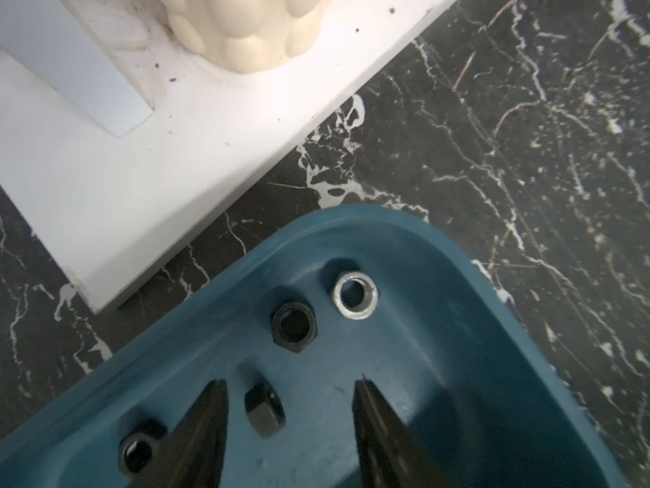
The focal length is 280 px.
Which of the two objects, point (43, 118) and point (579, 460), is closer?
point (579, 460)

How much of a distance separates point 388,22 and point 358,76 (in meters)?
0.036

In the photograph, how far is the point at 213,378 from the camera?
0.148 m

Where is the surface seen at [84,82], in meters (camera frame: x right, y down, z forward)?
(-0.104, -0.065, 0.107)

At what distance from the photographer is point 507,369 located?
11.6cm

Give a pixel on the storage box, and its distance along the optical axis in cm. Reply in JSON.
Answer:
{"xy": [463, 297], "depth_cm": 11.1}

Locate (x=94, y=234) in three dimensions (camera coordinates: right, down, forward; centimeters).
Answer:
(-12.3, -0.4, 13.5)

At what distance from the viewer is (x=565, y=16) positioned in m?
0.196

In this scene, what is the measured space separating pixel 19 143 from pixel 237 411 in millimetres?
183

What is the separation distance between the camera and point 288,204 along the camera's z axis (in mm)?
164

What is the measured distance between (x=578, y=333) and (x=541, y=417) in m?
0.091

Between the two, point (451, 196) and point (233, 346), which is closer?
point (233, 346)

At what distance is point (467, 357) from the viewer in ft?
0.450

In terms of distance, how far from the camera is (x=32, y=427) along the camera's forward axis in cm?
8.1

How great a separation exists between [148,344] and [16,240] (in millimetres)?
138

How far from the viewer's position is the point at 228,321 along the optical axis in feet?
0.487

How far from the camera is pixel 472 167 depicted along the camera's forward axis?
0.179 metres
